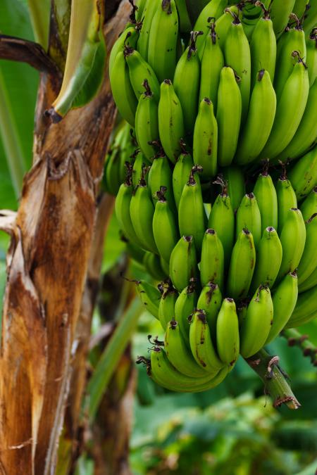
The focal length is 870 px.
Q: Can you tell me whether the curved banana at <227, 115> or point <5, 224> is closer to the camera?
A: curved banana at <227, 115>
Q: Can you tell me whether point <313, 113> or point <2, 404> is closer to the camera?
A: point <313, 113>
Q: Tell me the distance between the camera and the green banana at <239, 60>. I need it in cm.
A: 126
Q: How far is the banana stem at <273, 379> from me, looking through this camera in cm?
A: 123
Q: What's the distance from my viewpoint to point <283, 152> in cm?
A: 135
